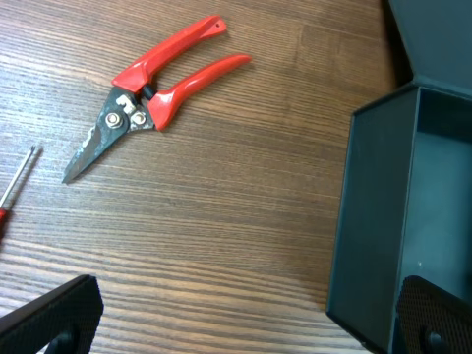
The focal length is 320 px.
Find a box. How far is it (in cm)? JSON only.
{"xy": [442, 137], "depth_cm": 30.3}
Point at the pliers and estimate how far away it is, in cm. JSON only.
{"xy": [139, 108], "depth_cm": 24.0}
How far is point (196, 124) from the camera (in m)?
0.259
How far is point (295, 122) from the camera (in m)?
0.278
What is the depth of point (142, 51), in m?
0.254
